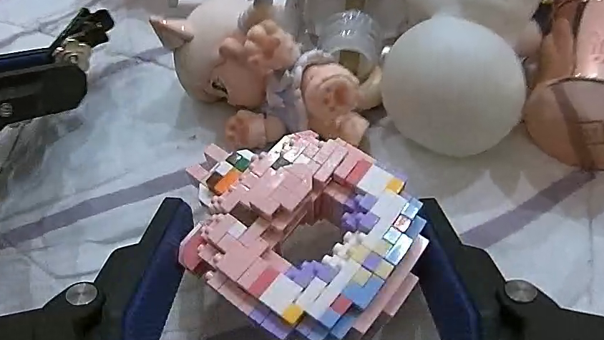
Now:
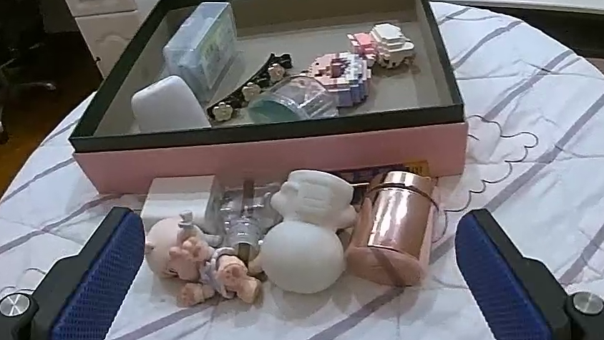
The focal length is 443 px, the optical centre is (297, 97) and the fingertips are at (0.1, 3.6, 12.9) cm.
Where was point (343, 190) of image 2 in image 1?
out of view
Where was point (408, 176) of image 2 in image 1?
out of view
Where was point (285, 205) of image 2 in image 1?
out of view
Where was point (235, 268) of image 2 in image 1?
[341, 83]
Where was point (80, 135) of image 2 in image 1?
out of view
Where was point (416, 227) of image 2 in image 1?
out of view
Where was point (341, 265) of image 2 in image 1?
[516, 113]
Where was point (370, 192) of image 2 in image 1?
[562, 8]
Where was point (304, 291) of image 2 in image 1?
[447, 150]
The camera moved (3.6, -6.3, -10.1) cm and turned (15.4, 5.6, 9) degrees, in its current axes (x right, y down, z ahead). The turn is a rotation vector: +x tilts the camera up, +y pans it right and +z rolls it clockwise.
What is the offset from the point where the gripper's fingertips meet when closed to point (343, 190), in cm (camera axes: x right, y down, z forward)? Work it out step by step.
Same point in image 1: out of view, so can't triangulate
Estimated depth: about 24.1 cm
Right of the camera = (x - centre x) * depth / focal length = (343 - 297) * 24.1 / 443 = 2.5 cm
Down from the camera = (y - centre y) * depth / focal length = (190 - 97) * 24.1 / 443 = 5.1 cm
From the fingertips = (right, down, depth) - fingertips = (2.5, 5.1, 24.1) - (0.1, 3.6, 12.9) = (2.4, 1.5, 11.2) cm
Between the fingers? no
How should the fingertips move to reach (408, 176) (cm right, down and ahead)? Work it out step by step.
Same point in image 1: out of view, so can't triangulate
Estimated depth: about 23.8 cm
Right of the camera: about 6.2 cm
Down from the camera: about 4.4 cm
From the fingertips = (right, down, depth) - fingertips = (6.2, 4.4, 23.8) - (0.1, 3.6, 12.9) = (6.1, 0.8, 10.9) cm
Between the fingers? no
